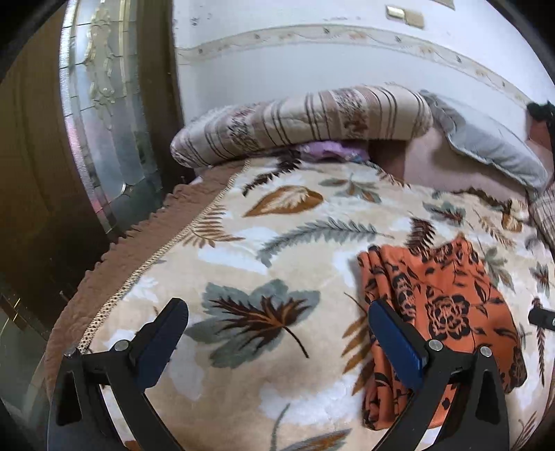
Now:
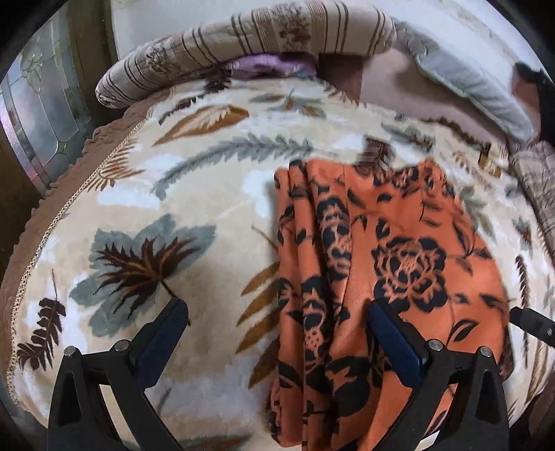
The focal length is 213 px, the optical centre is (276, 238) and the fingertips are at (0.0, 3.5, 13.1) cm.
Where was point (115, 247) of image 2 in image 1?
[231, 300]
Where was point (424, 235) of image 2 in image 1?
[455, 293]
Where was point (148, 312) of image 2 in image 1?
[274, 350]
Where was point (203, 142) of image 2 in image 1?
[292, 221]
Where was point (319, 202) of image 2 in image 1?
[394, 277]
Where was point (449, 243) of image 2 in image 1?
[472, 296]
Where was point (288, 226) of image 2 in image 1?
[371, 292]
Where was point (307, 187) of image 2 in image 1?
[383, 266]
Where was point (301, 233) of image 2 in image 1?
[384, 296]
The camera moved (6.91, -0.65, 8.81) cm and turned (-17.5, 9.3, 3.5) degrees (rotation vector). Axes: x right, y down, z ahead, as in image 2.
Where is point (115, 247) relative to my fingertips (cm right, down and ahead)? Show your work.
In image 1: (231, 300)
Lens distortion: too large to triangulate
Depth by eye ≈ 17.5 cm
Right of the camera ≈ -16.8 cm
Down from the camera ≈ 0.9 cm
Offset = (right, down, depth) - fingertips = (-16.8, 0.9, 17.5) - (0.0, 3.5, 13.1) = (-16.8, -2.6, 4.4) cm
Between the fingers? no
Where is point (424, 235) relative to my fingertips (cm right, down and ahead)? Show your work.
In image 1: (455, 293)
Lens distortion: too large to triangulate
Depth by eye ≈ 14.9 cm
Right of the camera ≈ 12.5 cm
Down from the camera ≈ -0.3 cm
Offset = (right, down, depth) - fingertips = (12.5, -0.3, 14.9) - (0.0, 3.5, 13.1) = (12.5, -3.8, 1.8) cm
Between the fingers? no
